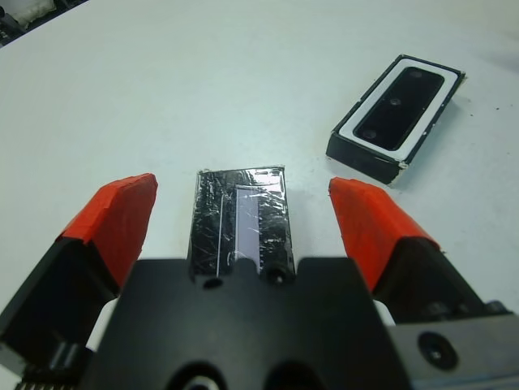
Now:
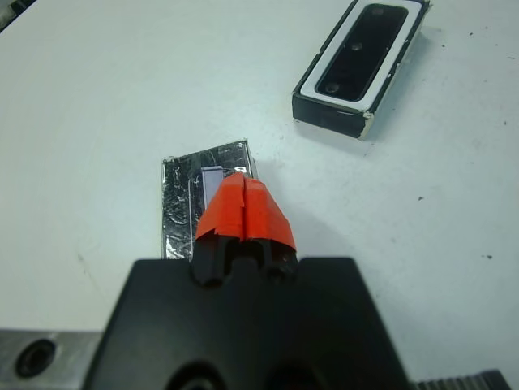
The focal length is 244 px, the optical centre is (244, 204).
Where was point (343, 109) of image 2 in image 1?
[379, 155]
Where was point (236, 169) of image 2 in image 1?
[271, 192]
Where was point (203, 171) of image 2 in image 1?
[237, 189]
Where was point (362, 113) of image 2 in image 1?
[397, 162]
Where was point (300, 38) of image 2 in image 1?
[338, 85]
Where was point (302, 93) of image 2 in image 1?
[341, 133]
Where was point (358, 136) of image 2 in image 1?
[388, 183]
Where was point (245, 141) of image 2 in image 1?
[282, 168]
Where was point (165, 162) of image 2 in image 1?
[201, 173]
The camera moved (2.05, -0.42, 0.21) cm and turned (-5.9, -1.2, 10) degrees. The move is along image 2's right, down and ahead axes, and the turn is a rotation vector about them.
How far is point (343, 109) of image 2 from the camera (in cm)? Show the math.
Match in image 1: (379, 155)
Lens distortion: small
Corrected for the turn = (379, 155) rotated by (5.9, 1.2, -10) degrees = (377, 103)
Parallax in x = 377 − 343 = 34 px
Pixels from centre = 377 − 244 = 133 px
Depth = (focal length × move right − pixels from centre × move ahead) ÷ parallax = (244 × 2.05 − 133 × 0.21) ÷ 34 = (500.2 − 27.93) ÷ 34 = 472.27 ÷ 34 = 13.9 cm
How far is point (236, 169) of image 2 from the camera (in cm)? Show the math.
Match in image 1: (271, 192)
Lens distortion: small
Corrected for the turn = (271, 192) rotated by (5.9, 1.2, -10) degrees = (272, 162)
Parallax in x = 272 − 236 = 36 px
Pixels from centre = 272 − 244 = 28 px
Depth = (focal length × move right − pixels from centre × move ahead) ÷ parallax = (244 × 2.05 − 28 × 0.21) ÷ 36 = (500.2 − 5.88) ÷ 36 = 494.32 ÷ 36 = 13.7 cm
